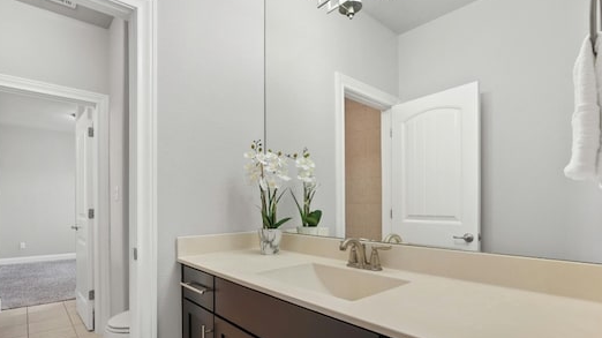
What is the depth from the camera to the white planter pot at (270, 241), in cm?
167.0
